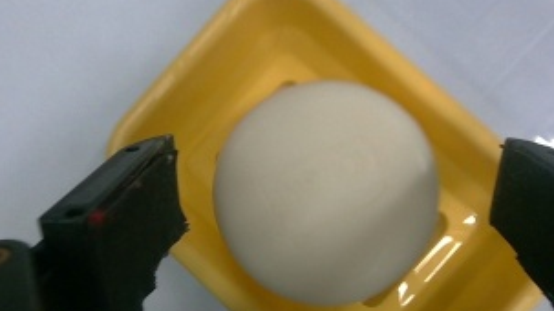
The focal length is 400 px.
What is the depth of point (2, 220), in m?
0.168
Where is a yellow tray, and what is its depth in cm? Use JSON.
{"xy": [278, 28], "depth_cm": 14.7}
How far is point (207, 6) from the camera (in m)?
0.164
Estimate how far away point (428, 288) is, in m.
0.141
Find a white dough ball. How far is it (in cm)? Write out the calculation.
Position in the image: (326, 191)
Opposite edges: (327, 81), (327, 304)
Span in the image = 304 − 81 = 223 px
Physical span ≈ 6.0 cm
Distance = focal length × physical span / span in the image = 400 × 6.0 / 223 = 10.8 cm
